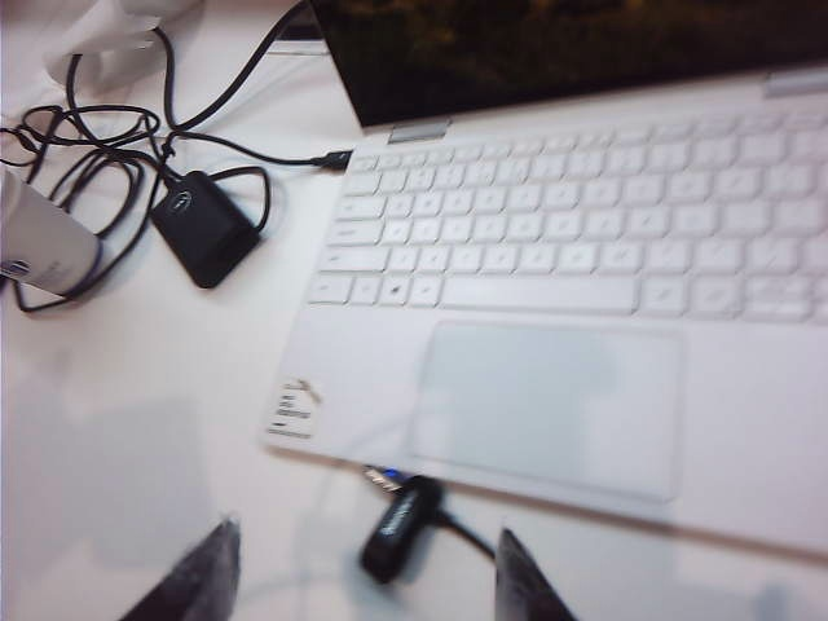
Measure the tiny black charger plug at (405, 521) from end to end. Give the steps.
Physical size ≈ 4.6 cm
Endpoints: (372, 576), (431, 479)
Apparent size = sqrt((431 - 372)^2 + (576 - 479)^2) = 114 px
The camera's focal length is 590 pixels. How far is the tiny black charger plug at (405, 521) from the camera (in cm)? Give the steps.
Distance from the camera = focal length * physical size / apparent size = 590 * 4.6 / 114 = 23.8 cm
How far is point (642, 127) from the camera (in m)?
0.292
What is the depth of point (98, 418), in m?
0.395
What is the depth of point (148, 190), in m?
0.494
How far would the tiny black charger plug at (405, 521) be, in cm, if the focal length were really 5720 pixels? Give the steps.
Distance from the camera = focal length * physical size / apparent size = 5720 * 4.6 / 114 = 230.8 cm
